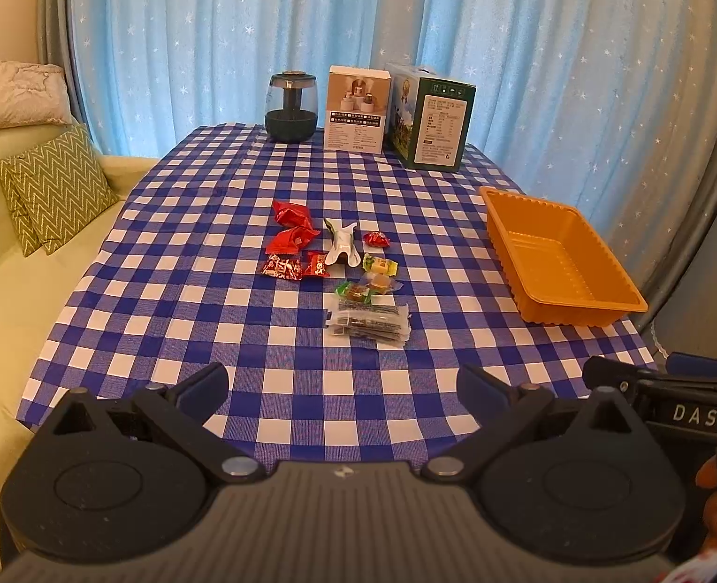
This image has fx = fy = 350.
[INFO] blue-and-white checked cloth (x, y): x=268, y=331
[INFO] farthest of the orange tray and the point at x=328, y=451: the orange tray
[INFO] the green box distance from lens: 65.0 cm
